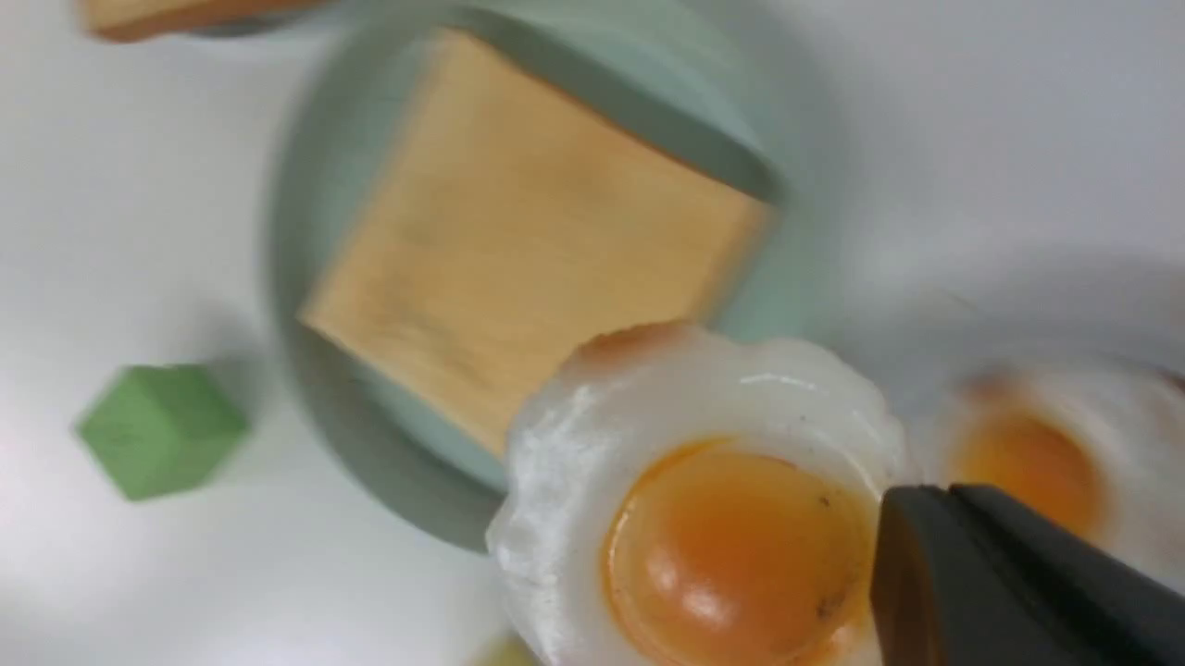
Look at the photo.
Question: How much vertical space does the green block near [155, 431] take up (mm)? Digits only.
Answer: 35

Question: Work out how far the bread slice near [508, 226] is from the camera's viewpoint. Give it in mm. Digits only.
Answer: 269

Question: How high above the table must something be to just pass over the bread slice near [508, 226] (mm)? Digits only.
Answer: 26

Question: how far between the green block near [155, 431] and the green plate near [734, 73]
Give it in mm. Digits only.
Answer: 231

